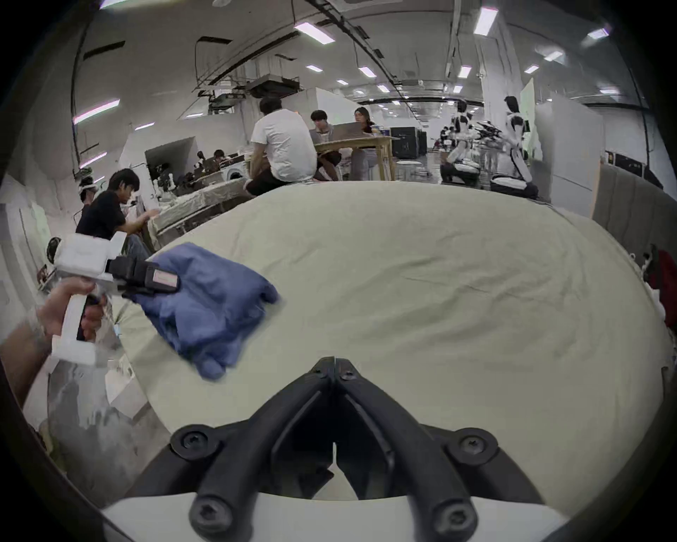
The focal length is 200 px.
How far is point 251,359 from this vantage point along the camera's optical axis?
0.686 feet

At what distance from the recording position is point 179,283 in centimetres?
24.4

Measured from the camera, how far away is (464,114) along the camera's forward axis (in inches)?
84.68

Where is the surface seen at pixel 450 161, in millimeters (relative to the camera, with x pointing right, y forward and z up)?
(1937, 2782, 1887)

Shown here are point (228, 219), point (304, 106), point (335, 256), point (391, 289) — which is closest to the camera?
point (391, 289)

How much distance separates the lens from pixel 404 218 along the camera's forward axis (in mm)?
503

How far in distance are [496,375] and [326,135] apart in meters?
2.543

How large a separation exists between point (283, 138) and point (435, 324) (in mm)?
1656

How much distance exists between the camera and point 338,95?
5694mm

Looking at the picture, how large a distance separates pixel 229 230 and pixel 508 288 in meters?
0.762

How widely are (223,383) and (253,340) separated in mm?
68

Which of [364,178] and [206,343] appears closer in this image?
[206,343]

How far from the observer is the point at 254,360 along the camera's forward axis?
20.9cm

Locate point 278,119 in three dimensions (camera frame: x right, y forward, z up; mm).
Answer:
(-480, 1272, 1217)

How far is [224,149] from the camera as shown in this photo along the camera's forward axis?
549.4 cm

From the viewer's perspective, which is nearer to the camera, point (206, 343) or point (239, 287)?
point (206, 343)

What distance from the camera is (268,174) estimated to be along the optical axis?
4.949 ft

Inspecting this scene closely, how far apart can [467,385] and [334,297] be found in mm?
204

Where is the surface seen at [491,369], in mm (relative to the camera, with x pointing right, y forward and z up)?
(161, 155, -104)

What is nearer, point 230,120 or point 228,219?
point 228,219

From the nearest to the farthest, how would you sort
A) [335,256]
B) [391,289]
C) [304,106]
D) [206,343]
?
[206,343] → [391,289] → [335,256] → [304,106]

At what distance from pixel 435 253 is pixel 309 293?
0.789ft

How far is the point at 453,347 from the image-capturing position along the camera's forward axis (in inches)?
7.44
